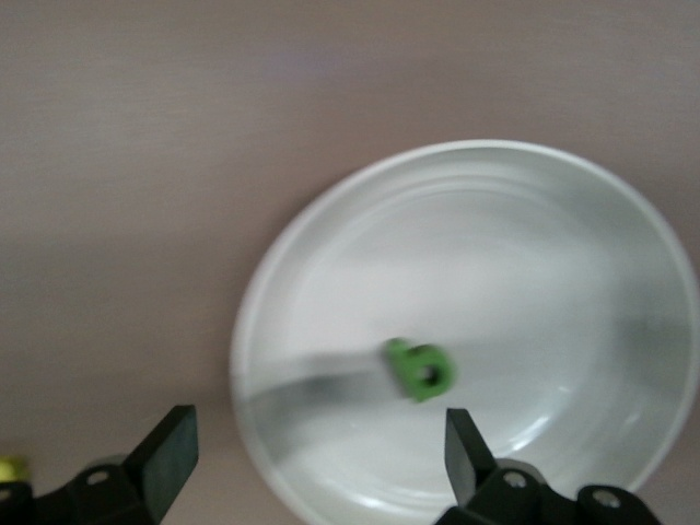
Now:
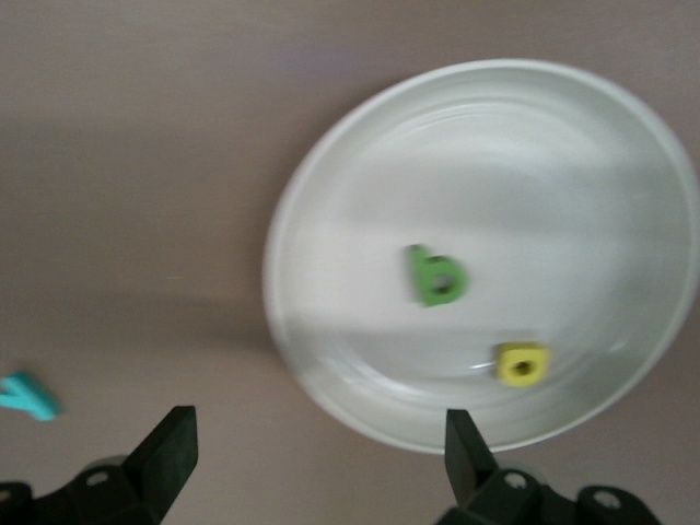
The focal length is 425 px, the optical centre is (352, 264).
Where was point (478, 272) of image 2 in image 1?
[465, 358]
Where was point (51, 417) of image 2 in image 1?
out of view
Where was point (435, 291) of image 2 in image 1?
[423, 383]
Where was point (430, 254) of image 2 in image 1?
[413, 344]
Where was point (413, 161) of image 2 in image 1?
[376, 256]
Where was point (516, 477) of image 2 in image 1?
on the gripper
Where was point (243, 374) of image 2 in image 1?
[235, 498]
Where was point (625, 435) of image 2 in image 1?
[670, 514]
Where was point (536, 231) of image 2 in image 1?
[518, 307]
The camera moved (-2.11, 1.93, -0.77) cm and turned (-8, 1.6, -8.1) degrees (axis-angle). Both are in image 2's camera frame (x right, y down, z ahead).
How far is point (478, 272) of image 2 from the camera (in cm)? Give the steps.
In image 1: (465, 358)
Lens distortion: small
Without the rotation = (465, 358) rotated by (8, -1.6, 8.1) degrees = (440, 311)
Parallax in y = 311 − 272 = 39 px
Pixels from centre = 311 − 264 = 47 px
Depth = (focal length × move down − pixels from centre × move ahead) / parallax = (425 × 1.93 − 47 × (-0.77)) / 39 = (820.25 − (-36.19)) / 39 = 856.44 / 39 = 22.0 cm
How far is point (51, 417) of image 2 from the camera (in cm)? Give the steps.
In image 1: out of view, so can't triangulate
Depth by eye ≈ 25.9 cm
